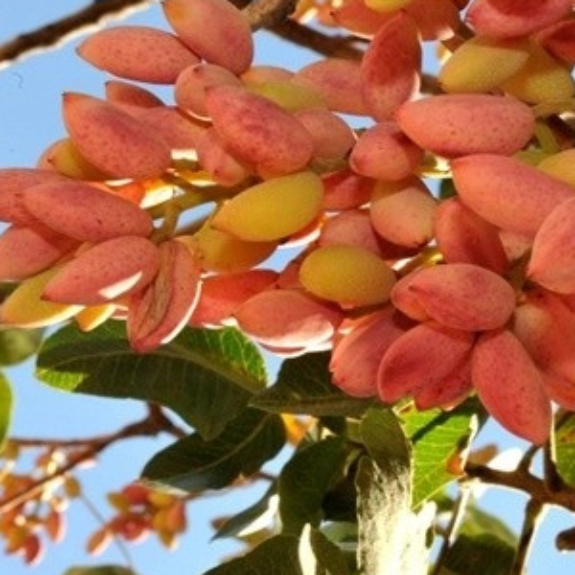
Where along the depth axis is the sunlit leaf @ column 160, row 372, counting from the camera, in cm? The photo places the sunlit leaf @ column 160, row 372 at a depth of 56.6 cm.
